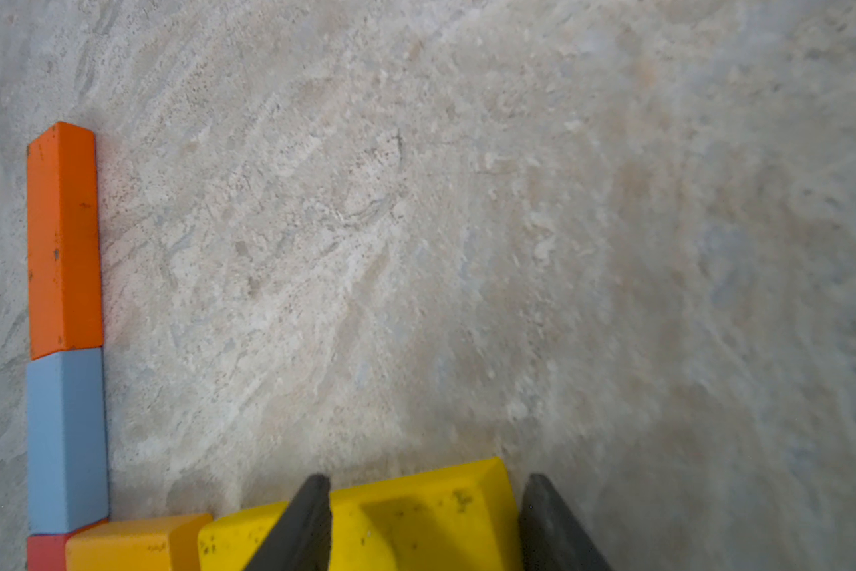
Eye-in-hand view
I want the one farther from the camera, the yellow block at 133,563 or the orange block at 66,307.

the orange block

